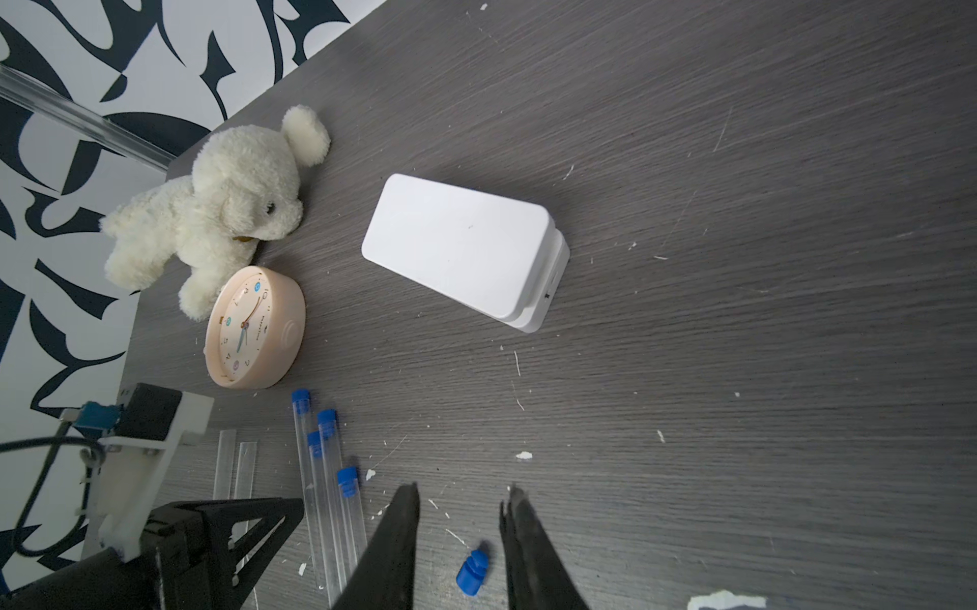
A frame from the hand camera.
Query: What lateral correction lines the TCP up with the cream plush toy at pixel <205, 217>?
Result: 0.254 m to the left
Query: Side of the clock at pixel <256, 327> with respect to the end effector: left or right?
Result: left
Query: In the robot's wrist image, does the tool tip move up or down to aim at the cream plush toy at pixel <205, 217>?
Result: up
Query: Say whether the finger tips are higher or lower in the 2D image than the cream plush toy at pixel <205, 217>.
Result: lower
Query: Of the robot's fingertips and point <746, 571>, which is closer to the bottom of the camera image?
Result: point <746, 571>
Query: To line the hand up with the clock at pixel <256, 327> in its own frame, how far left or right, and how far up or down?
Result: 0.226 m to the left / 0.088 m down
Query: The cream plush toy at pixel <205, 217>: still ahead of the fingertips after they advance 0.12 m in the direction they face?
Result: yes
